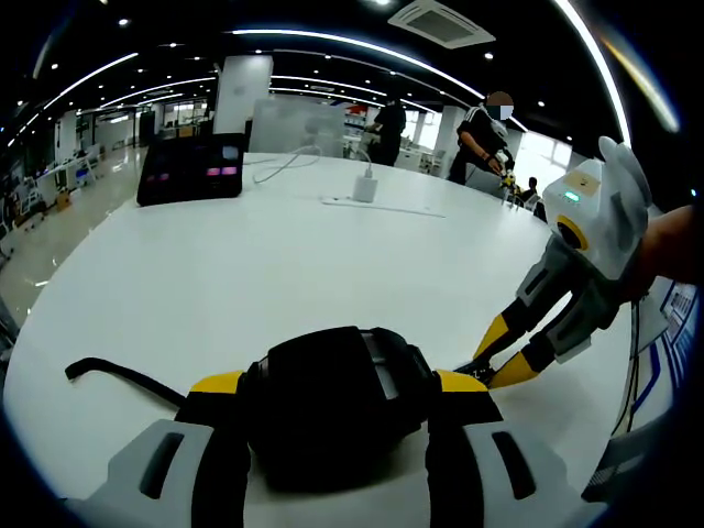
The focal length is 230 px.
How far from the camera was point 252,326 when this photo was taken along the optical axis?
17.6cm

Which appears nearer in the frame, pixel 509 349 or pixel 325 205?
pixel 509 349

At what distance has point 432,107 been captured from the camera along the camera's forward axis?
4.872m

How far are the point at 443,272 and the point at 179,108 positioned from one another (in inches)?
242.54

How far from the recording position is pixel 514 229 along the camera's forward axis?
2.209ft

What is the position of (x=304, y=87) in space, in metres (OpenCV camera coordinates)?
(-1.100, -4.809, 4.752)

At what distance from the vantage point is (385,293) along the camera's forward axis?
247mm

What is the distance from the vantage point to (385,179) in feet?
2.447

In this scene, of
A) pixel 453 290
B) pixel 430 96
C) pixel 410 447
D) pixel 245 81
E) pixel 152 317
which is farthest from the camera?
pixel 430 96

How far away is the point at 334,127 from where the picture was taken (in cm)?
99.8

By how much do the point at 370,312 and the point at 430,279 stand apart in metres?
0.114

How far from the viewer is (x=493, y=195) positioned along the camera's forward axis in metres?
1.275

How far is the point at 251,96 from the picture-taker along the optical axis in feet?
10.812

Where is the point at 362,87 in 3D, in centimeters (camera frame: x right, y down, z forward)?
(44.7, -476.8, 477.4)

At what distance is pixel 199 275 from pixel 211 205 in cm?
20.9

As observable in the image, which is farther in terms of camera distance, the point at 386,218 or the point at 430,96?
the point at 430,96

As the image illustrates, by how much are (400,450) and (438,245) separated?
1.090ft

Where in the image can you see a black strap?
(99, 364)
